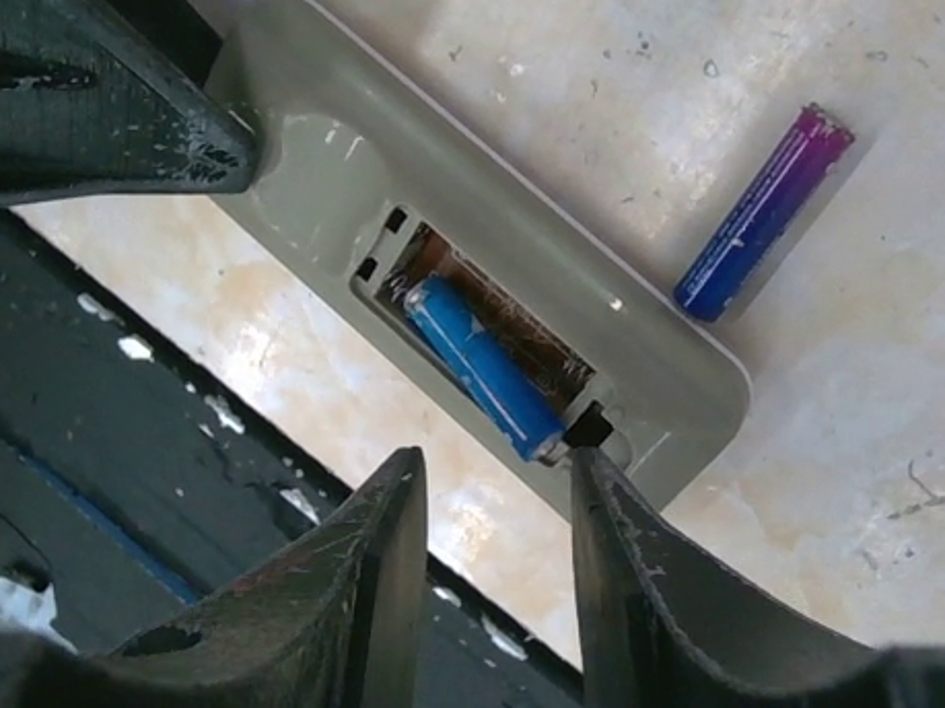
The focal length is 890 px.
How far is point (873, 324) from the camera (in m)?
0.167
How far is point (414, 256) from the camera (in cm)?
18.0
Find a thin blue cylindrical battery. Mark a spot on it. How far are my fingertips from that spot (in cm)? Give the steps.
Where the fingertips would meet: pixel (499, 462), depth ≈ 14.9 cm
Thin blue cylindrical battery: pixel (501, 390), depth ≈ 17.3 cm
Ahead = object depth - fingertip depth = 17.3 - 14.9 = 2.4 cm
Right of the fingertips ≈ 0.0 cm
Down from the fingertips ≈ -1.1 cm
Total distance = √(ahead² + right² + down²) = √(2.4² + 0.0² + (-1.1)²) = 2.6 cm
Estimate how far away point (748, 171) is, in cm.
16.8
